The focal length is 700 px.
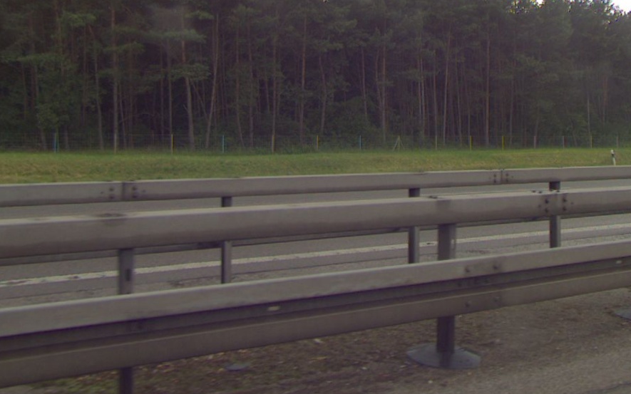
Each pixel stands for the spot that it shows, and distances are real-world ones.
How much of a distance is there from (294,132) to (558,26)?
25.2 metres

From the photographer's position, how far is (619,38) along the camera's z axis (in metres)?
64.2

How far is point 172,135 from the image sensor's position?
5350 centimetres

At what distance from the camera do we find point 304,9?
160 ft

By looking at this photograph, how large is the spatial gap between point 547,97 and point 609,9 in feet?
46.8

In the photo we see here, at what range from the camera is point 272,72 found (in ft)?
168

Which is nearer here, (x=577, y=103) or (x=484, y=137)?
(x=484, y=137)

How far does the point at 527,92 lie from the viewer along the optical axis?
59.5 meters

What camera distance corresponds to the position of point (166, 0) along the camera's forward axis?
50.5 meters

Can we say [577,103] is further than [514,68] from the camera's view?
Yes

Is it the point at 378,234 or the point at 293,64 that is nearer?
the point at 378,234

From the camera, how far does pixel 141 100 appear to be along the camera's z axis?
223 ft

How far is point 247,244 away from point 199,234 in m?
0.25

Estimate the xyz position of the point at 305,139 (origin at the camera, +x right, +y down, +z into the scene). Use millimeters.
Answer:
(-680, -3947, 49501)

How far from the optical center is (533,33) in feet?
195

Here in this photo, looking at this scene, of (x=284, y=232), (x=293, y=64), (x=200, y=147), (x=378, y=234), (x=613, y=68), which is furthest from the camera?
(x=613, y=68)

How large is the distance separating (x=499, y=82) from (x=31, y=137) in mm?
37909

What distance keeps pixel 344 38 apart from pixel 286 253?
48.8 metres

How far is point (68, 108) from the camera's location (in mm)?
44083

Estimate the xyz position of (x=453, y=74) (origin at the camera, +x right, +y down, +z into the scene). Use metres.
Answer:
(12.00, -10.17, 59.60)

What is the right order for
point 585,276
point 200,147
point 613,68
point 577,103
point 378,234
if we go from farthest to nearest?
1. point 577,103
2. point 613,68
3. point 200,147
4. point 585,276
5. point 378,234

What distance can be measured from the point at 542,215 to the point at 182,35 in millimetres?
45017

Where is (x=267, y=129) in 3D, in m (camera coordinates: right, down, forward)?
(-3.65, -5.03, 53.75)
